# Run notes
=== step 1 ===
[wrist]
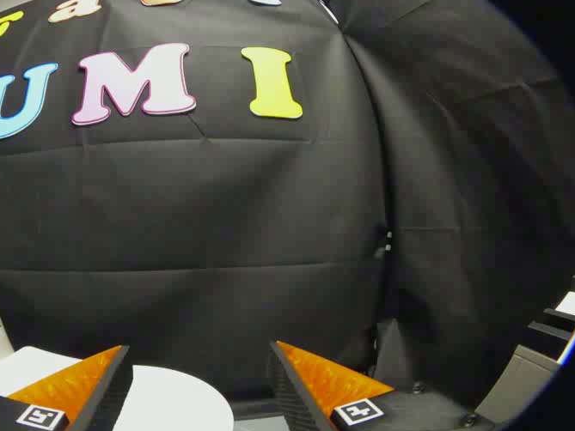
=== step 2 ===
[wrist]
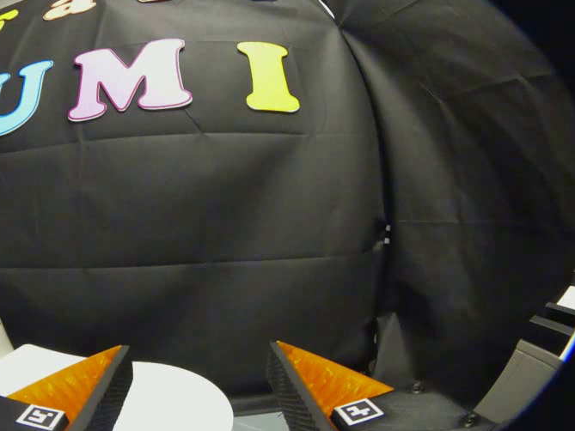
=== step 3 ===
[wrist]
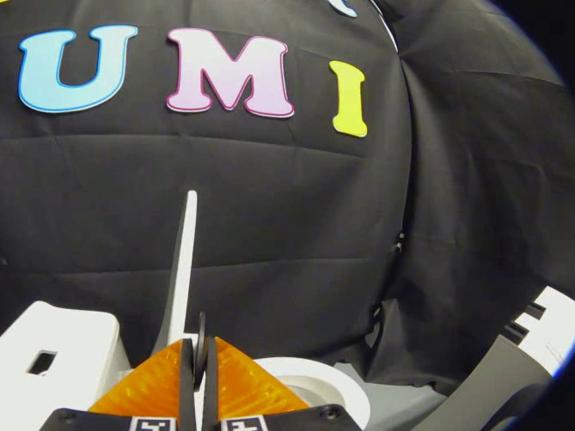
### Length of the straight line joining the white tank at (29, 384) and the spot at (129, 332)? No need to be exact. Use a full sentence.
A string stretched from the white tank at (29, 384) to the spot at (129, 332) would measure 55 cm.

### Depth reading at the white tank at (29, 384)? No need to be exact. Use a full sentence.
The range from the camera to the white tank at (29, 384) is 17 cm.

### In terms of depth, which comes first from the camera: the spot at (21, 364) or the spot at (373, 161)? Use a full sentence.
Between the spot at (373, 161) and the spot at (21, 364), the nearer to the camera turns out to be the spot at (21, 364).

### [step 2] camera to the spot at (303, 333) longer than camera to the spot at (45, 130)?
yes

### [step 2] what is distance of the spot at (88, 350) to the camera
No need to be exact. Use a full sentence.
The distance from the camera to the spot at (88, 350) is 60 cm.

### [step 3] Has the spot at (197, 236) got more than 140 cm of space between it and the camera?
no

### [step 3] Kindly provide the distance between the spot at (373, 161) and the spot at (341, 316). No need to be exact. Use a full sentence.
Measured point to point, the spot at (373, 161) and the spot at (341, 316) are 74 cm apart.

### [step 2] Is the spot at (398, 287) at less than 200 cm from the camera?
yes

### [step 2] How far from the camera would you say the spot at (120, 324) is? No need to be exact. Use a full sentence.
Measured from the camera, the spot at (120, 324) is 65 cm away.

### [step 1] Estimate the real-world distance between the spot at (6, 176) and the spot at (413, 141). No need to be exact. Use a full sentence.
The real-world distance between the spot at (6, 176) and the spot at (413, 141) is approximately 135 cm.

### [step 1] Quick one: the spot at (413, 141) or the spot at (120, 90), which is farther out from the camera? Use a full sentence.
Between the spot at (413, 141) and the spot at (120, 90), the one that lies farther from the camera is the spot at (413, 141).

